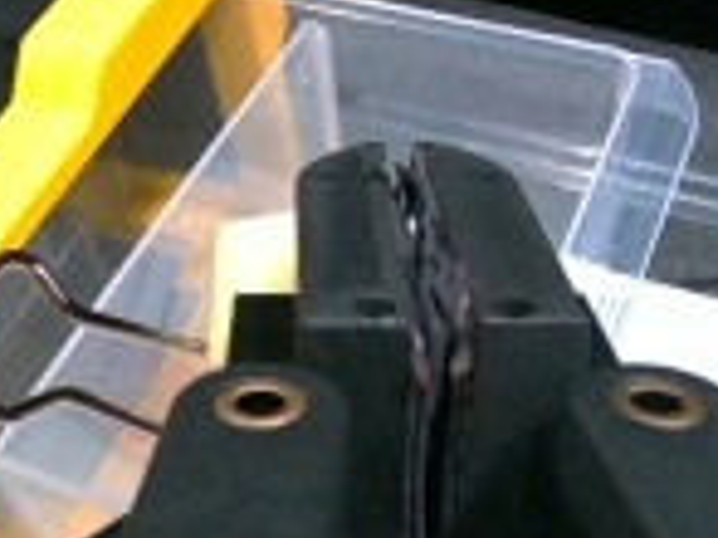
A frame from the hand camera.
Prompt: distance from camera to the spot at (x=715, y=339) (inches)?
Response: 19.8 inches.

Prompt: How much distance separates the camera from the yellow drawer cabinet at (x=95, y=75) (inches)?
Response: 7.2 inches.

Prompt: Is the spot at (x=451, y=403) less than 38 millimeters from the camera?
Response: No.

